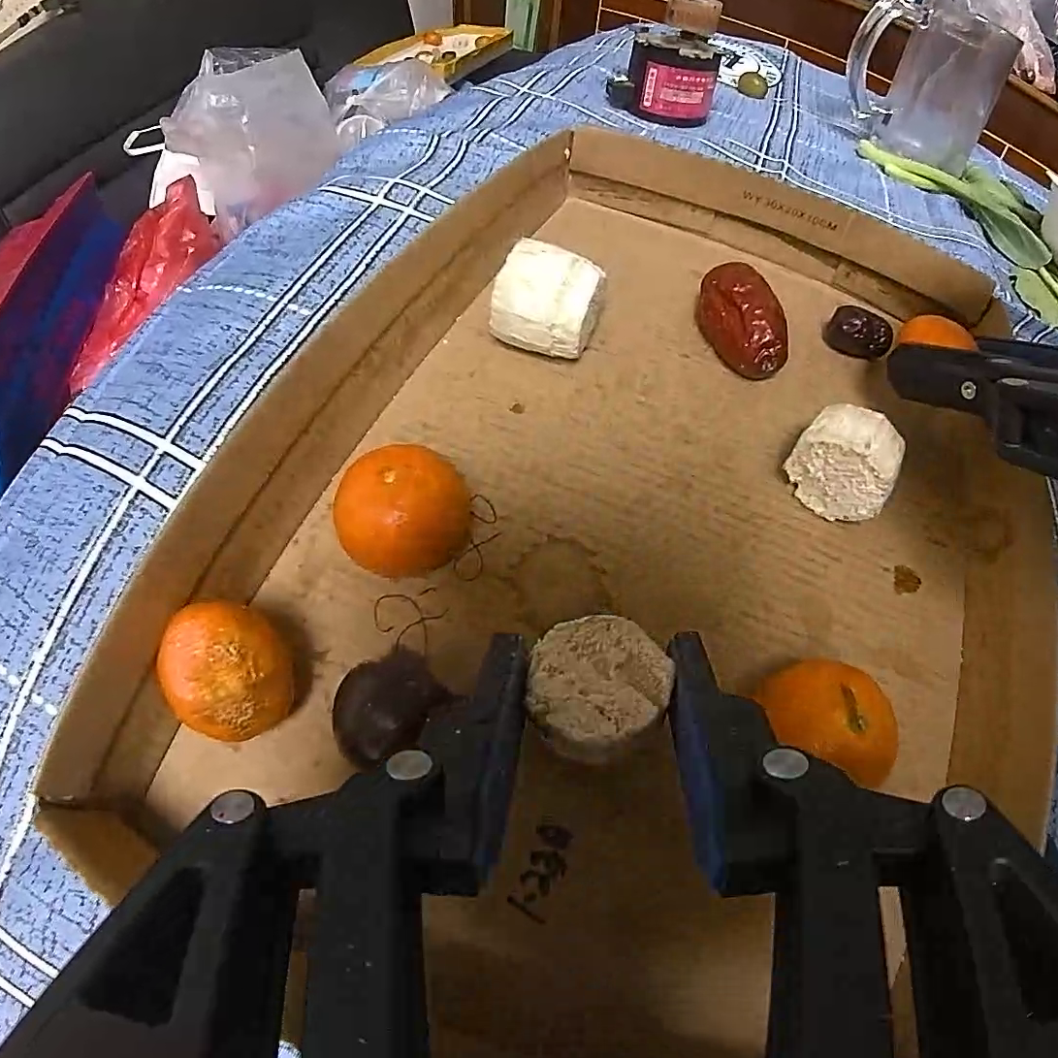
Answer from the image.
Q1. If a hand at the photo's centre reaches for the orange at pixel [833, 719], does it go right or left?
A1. right

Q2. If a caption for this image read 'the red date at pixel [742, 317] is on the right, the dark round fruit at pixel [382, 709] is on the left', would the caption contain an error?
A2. no

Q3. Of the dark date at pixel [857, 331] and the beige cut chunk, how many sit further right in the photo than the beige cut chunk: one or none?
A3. one

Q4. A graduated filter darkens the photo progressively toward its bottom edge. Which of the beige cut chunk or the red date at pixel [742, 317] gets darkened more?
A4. the beige cut chunk

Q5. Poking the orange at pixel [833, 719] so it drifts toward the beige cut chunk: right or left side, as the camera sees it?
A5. right

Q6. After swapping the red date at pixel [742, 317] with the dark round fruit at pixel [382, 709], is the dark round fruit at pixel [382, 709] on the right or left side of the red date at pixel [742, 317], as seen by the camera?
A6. right

